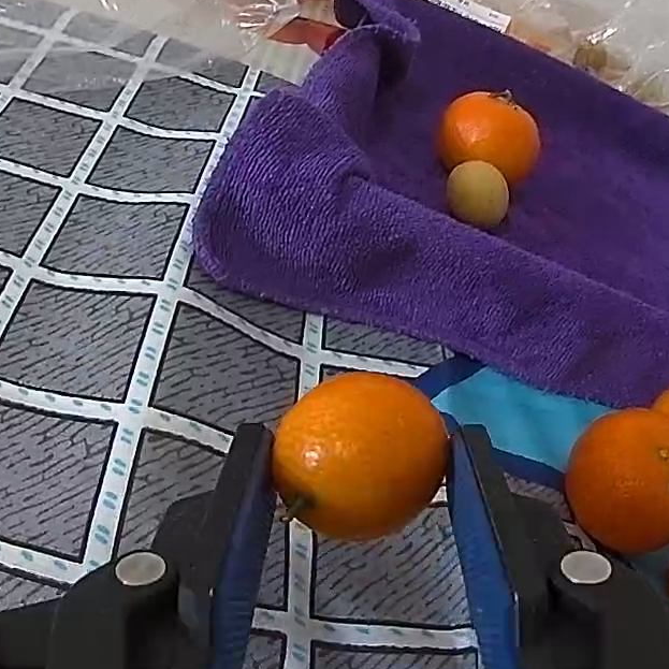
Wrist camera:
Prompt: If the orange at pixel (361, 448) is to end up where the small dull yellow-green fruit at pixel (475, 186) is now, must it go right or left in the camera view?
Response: right

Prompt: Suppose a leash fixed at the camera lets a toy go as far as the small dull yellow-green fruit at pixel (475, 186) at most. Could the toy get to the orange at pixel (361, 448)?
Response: yes

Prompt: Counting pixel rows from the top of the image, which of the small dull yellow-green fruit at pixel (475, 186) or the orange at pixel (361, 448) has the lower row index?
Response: the small dull yellow-green fruit

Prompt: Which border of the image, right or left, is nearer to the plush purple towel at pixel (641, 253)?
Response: right

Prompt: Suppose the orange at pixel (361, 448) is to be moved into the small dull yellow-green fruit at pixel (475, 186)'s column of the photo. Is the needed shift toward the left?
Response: no

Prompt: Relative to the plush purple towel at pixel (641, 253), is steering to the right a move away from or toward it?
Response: toward

